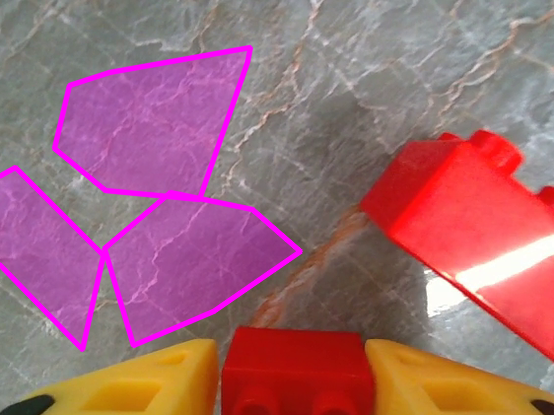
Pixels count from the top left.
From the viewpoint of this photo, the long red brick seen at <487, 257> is 6.1 cm away.
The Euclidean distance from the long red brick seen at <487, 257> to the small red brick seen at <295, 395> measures 4.6 cm.
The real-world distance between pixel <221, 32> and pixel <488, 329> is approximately 9.6 cm.
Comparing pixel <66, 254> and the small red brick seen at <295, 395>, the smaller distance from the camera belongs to the small red brick seen at <295, 395>.
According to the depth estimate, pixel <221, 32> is 8.8 cm from the camera.
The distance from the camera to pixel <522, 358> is 9.5 cm.
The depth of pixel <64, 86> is 9.2 cm.
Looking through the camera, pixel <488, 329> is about 9.5 cm away.
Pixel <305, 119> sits 9.0 cm from the camera.
